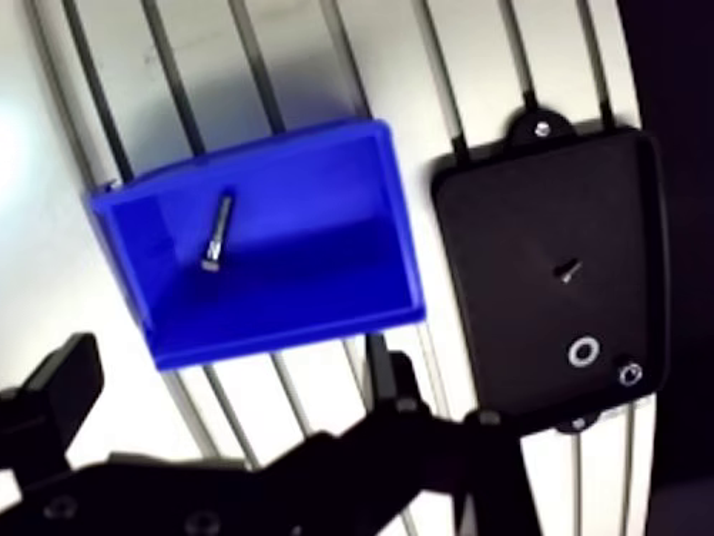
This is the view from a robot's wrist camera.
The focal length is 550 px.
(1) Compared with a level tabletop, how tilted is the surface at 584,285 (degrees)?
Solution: Approximately 1°.
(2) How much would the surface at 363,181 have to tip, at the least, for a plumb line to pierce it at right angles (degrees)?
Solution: Approximately 2°.
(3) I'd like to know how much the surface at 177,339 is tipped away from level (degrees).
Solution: Approximately 84°.
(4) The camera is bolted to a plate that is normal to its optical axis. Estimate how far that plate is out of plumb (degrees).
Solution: Approximately 69°.
